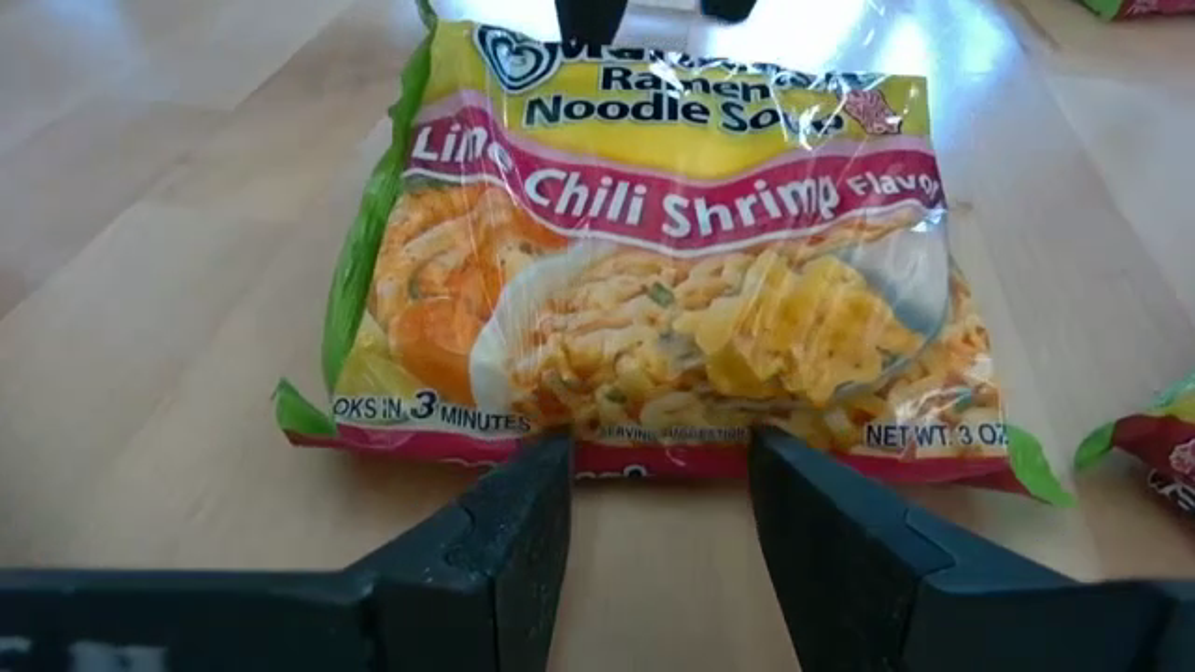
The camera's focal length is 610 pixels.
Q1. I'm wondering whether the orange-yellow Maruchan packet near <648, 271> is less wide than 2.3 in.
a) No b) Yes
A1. a

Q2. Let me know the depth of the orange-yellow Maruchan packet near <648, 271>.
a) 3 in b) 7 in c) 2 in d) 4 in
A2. d

